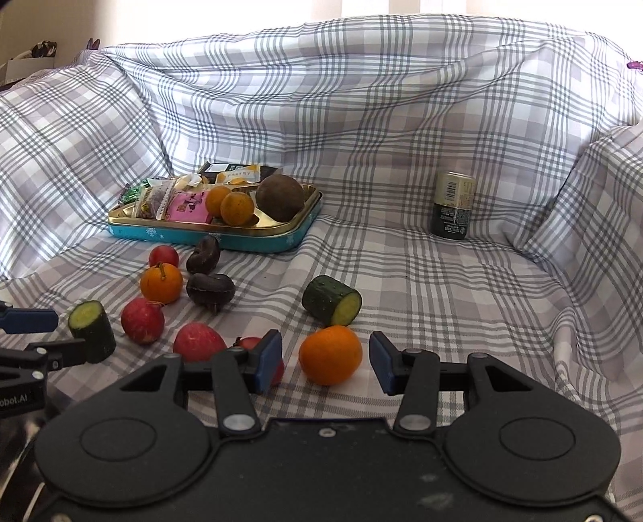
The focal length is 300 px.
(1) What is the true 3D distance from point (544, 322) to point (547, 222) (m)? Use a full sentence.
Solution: The segment joining point (544, 322) and point (547, 222) has a length of 0.167 m.
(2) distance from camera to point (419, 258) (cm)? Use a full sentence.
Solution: Point (419, 258) lies at roughly 33.9 cm from the camera.
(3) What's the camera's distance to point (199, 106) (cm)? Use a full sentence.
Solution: Point (199, 106) appears at a camera distance of 42.0 cm.
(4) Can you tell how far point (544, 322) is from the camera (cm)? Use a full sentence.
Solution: The z-distance from the camera to point (544, 322) is 24.0 cm.
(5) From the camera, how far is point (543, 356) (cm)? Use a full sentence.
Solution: The distance between the lens and point (543, 356) is 19.8 cm.
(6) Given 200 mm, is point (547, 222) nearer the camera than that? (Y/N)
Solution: N
